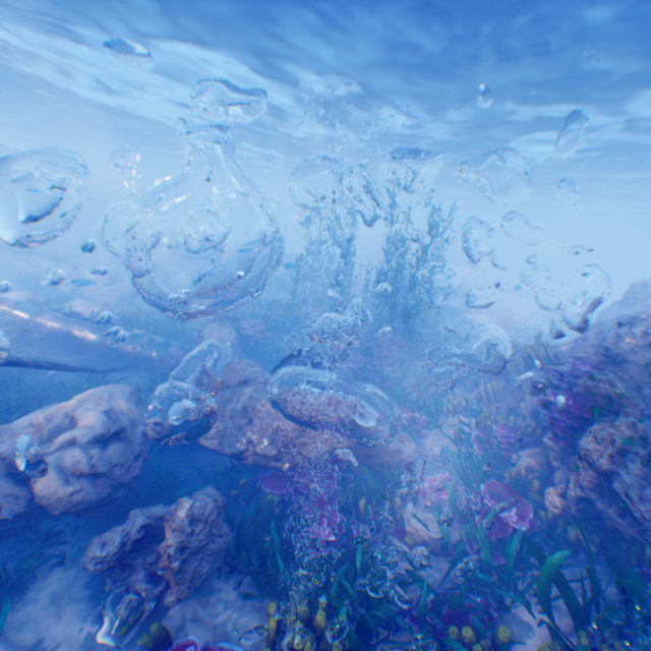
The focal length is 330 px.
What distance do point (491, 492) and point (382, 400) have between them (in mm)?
6579

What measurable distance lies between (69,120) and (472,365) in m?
37.5

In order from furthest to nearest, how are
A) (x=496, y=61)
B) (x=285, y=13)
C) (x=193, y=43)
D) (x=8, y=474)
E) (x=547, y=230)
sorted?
(x=547, y=230) → (x=193, y=43) → (x=496, y=61) → (x=285, y=13) → (x=8, y=474)

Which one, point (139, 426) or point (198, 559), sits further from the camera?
point (139, 426)

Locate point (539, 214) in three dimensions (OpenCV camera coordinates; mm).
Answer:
(33939, -17655, 51594)

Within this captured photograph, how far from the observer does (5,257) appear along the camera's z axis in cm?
2086

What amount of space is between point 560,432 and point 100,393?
9537 millimetres

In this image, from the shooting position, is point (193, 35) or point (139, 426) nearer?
point (139, 426)

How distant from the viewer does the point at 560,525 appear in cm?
566

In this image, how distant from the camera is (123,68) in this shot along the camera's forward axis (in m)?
16.8

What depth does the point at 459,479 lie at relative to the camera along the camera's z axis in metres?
7.33

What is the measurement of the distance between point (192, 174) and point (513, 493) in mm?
59965

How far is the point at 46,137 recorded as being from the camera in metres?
37.1

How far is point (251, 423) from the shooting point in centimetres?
778

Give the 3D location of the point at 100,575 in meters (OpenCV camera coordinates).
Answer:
(-3.86, 4.28, 5.58)

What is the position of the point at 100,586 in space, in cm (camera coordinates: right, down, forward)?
(-376, 435, 543)

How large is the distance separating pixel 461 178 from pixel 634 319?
92.5 ft

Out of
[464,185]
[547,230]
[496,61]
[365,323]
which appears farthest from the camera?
[547,230]

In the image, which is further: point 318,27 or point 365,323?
point 365,323

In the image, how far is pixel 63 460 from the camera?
5543 millimetres

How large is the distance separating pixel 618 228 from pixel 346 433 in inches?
2938

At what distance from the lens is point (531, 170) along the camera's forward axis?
88.0ft

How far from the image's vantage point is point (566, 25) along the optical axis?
10062 millimetres
